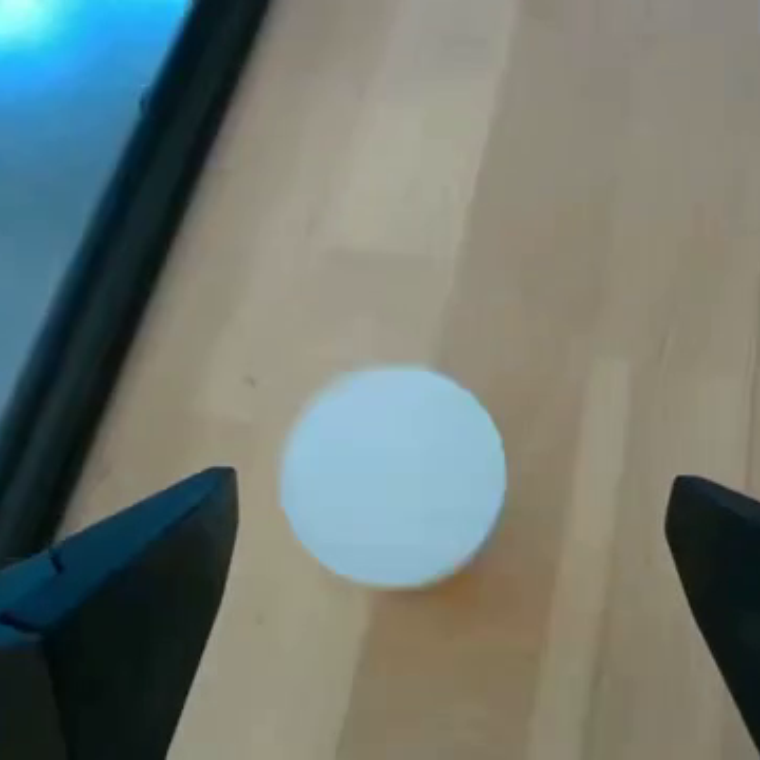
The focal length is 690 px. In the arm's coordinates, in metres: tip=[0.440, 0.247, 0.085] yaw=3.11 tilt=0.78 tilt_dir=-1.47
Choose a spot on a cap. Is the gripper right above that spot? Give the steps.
Cap: pixel (391, 476)
Where the gripper would land: (461, 532)
Error right in the image ≈ -0.012 m
Error up in the image ≈ 0.012 m
Image right, in the arm's axes = (cos(yaw), sin(yaw)) = (cos(3.11), sin(3.11)) = (-1.000, 0.032)
Image up, in the arm's axes = (-sin(yaw), cos(yaw)) = (-0.032, -1.000)
Move = error right × image right + error up × image up = -0.012 × (-1.000, 0.032) + 0.012 × (-0.032, -1.000) = (0.012, -0.012) m
Target = tip + move = (0.440, 0.247) + (0.012, -0.012) = (0.452, 0.235) m
Distance to move = √(0.012² + (-0.012)²) = 0.017 m
Lined up (within 0.02 m)? 0.017 < 0.02, so yes
